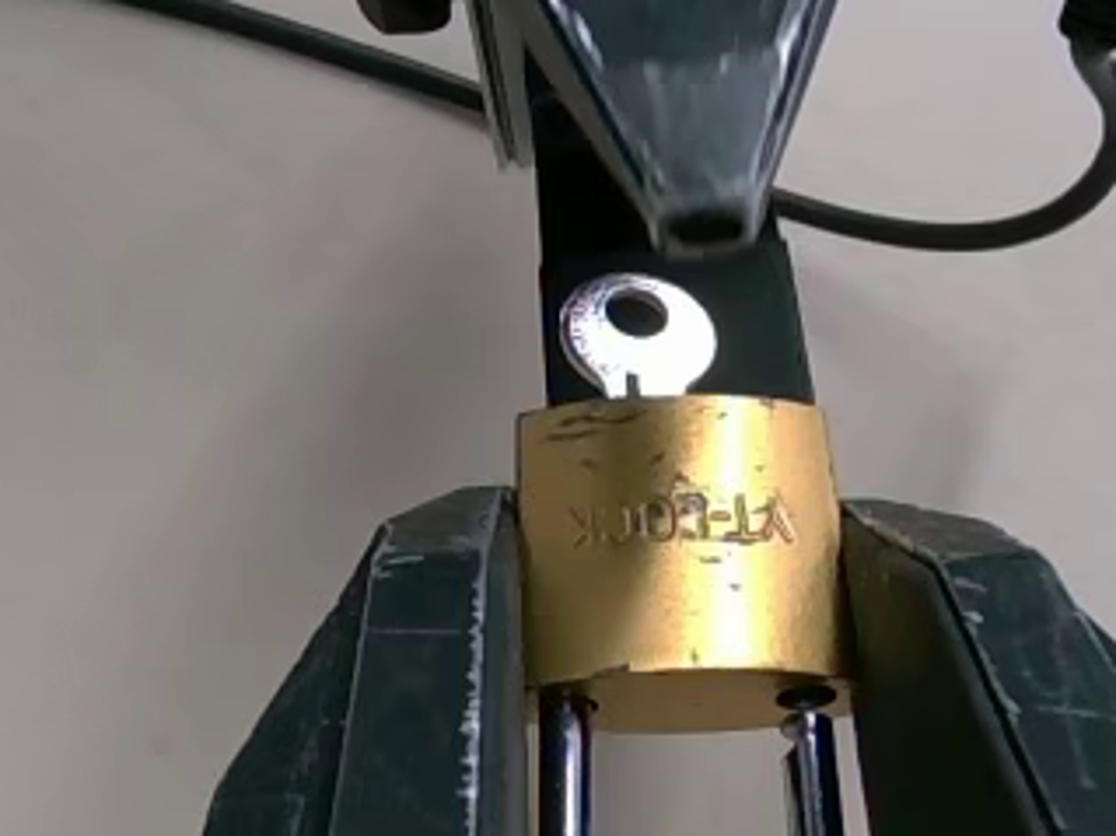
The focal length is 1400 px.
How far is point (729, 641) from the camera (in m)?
0.095
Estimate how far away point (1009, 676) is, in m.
0.073
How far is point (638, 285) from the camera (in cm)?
12.6
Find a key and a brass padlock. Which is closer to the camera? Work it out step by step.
Key: at (638, 334), depth ≈ 12.3 cm
Brass padlock: at (673, 564), depth ≈ 9.7 cm
Depths: 9.7 < 12.3
Closer: brass padlock
